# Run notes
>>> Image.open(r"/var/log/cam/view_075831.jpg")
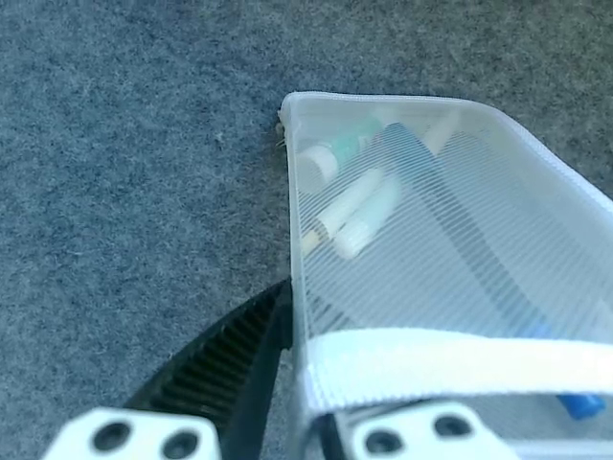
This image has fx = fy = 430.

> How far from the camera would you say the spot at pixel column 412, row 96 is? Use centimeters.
~25.9cm
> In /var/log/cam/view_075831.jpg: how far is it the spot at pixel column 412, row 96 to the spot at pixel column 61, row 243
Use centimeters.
~22.3cm
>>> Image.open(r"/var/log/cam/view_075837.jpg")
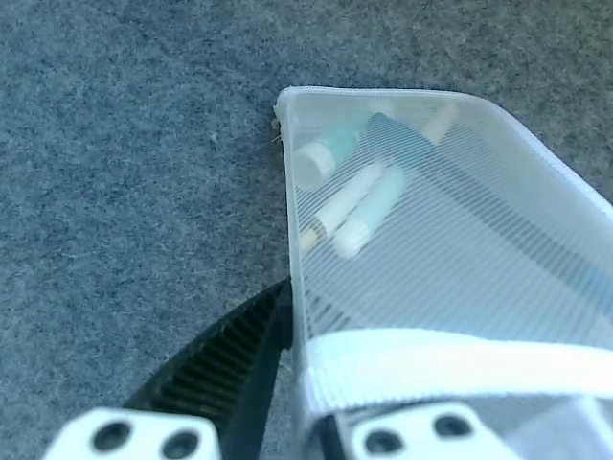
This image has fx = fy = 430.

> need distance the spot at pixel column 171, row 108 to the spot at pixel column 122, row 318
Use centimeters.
~12.6cm
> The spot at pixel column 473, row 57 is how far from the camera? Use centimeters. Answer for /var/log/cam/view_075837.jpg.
~26.2cm
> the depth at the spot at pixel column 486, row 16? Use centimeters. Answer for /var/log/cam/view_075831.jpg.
~26.6cm
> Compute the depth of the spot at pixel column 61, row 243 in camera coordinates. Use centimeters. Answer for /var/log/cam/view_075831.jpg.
~25.3cm
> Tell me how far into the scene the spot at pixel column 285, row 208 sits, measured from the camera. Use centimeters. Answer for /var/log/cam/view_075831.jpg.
~25.6cm
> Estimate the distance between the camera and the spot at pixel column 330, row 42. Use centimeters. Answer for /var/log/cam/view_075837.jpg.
~26.3cm
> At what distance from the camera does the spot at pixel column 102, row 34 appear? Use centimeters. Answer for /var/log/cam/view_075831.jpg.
~26.5cm
